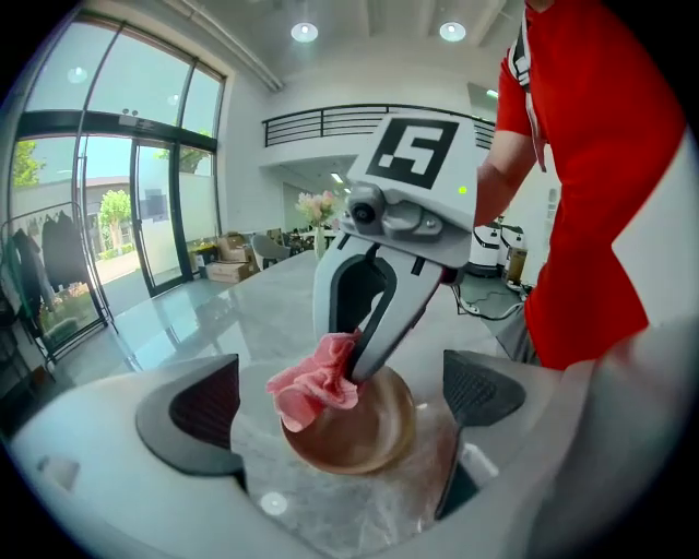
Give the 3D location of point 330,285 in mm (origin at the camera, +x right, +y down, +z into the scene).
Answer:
(-12, 7, 131)

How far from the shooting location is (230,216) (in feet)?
10.031

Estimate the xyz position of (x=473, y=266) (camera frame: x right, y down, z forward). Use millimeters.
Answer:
(2514, -183, 2780)

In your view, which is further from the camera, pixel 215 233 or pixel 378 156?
pixel 215 233

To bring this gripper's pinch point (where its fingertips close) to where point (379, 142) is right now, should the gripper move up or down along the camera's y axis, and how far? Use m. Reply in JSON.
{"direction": "up", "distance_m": 0.178}

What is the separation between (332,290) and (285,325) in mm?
234

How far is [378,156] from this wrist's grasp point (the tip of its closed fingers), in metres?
0.162

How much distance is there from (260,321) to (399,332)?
31.1cm

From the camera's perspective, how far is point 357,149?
10.710ft

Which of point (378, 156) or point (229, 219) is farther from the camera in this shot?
point (229, 219)

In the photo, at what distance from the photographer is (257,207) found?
12.642 ft

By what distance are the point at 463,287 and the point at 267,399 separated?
2987 mm

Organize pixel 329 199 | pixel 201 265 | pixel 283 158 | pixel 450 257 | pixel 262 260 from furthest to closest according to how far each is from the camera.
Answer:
pixel 283 158, pixel 201 265, pixel 262 260, pixel 329 199, pixel 450 257

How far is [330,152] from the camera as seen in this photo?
11.024 ft

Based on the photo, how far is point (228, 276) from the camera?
2.566m

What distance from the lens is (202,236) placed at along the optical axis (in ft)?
8.670

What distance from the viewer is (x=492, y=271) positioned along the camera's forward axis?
2.660m

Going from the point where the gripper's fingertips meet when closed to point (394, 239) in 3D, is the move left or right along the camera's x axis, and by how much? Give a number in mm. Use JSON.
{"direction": "right", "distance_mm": 32}

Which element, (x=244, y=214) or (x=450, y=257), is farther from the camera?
(x=244, y=214)

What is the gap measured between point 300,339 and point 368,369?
0.199 metres

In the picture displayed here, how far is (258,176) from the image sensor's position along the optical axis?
11.974 ft

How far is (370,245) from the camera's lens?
0.132m

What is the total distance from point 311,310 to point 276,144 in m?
4.917

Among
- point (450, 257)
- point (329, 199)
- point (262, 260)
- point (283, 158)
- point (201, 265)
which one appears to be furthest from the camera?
point (283, 158)

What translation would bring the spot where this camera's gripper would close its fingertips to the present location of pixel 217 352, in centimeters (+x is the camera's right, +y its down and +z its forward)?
(-23.1, 8.0, 12.1)

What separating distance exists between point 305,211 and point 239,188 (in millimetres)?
3753

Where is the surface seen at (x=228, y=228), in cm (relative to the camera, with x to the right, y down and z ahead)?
(-251.5, -102.4, 305.3)
